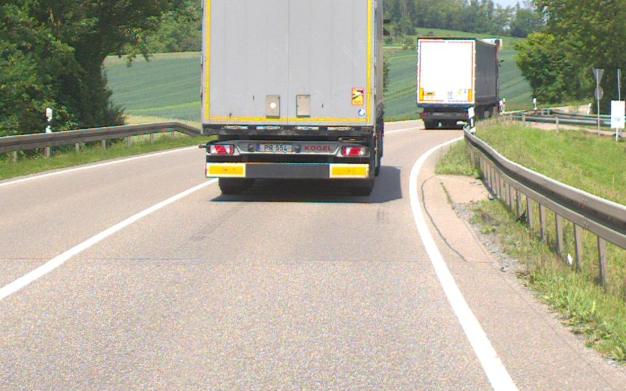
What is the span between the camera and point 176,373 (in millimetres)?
12646

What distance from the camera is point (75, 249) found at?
74.1ft

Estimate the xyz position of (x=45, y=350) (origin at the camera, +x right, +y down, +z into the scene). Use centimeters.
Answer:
(-163, 94, 1383)

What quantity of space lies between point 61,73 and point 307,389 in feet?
168

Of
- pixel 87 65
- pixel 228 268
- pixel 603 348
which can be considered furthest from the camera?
pixel 87 65

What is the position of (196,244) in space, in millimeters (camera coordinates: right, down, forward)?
(-1213, 509, 23680)

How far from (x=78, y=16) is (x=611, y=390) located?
5780 centimetres

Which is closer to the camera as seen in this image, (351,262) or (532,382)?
(532,382)

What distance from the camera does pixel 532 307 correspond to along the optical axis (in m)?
16.9

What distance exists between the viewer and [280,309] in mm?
16592

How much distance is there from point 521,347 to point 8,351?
318 cm

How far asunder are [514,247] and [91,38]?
4569cm

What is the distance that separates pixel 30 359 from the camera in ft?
43.8

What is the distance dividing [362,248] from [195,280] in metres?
4.28

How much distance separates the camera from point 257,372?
12703mm

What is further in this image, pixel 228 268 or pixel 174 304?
pixel 228 268

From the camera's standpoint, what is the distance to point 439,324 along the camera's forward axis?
50.9ft

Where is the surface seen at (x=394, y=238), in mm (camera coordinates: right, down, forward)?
(892, 470, 24803)

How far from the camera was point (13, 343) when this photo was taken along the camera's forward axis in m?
14.2

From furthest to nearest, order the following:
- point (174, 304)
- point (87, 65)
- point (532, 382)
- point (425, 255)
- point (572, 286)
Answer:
point (87, 65)
point (425, 255)
point (572, 286)
point (174, 304)
point (532, 382)

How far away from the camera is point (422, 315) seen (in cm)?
1613

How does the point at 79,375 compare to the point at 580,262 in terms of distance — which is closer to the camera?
the point at 79,375

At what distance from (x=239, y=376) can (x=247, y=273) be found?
729cm
